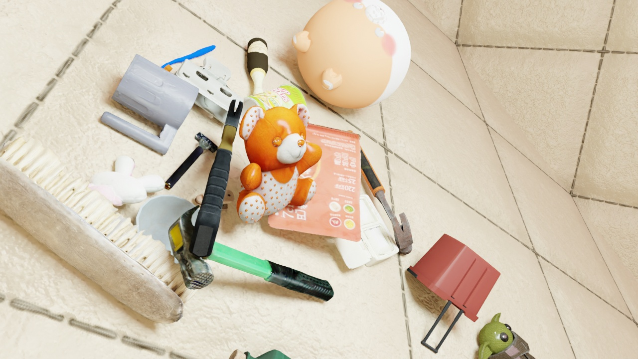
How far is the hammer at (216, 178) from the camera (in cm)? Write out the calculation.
Edges: (242, 102), (197, 257)
Real span parallel to the image plane ≈ 21.8 cm
Span in the image = √((242 − 197)² + (257 − 102)²) = 161 px
Focal length ≈ 460 px
Distance from the camera = focal length × real span / span in the image = 460 × 21.8 / 161 = 62.3 cm
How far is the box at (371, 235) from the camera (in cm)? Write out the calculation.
Edges: (360, 194), (393, 256)
Real span parallel to the image plane ≈ 13.5 cm
Span in the image = √((393 − 360)² + (256 − 194)²) = 70 px
Distance from the camera = focal length × real span / span in the image = 460 × 13.5 / 70 = 88.7 cm
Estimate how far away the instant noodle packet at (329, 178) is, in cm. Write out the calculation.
Edges: (314, 124), (314, 234)
Real span parallel to the image plane ≈ 19.7 cm
Span in the image = 234 − 124 = 110 px
Distance from the camera = focal length × real span / span in the image = 460 × 19.7 / 110 = 82.4 cm
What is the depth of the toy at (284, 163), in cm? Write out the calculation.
Edges: (255, 106), (255, 222)
Real span parallel to the image plane ≈ 17.6 cm
Span in the image = 222 − 106 = 116 px
Distance from the camera = focal length × real span / span in the image = 460 × 17.6 / 116 = 69.8 cm
